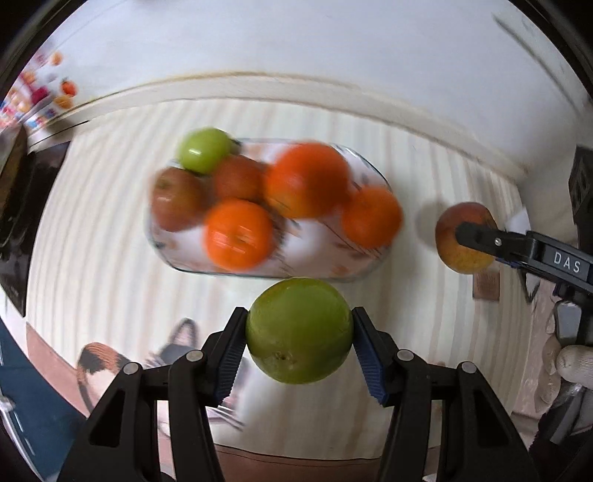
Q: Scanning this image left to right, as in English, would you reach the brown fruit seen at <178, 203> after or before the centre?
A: before
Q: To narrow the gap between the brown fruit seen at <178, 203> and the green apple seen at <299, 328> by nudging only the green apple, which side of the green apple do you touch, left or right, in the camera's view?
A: right
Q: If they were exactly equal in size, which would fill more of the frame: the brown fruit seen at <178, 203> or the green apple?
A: the green apple
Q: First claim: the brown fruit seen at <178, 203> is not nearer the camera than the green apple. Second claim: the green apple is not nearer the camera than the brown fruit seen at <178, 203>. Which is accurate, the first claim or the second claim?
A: the first claim
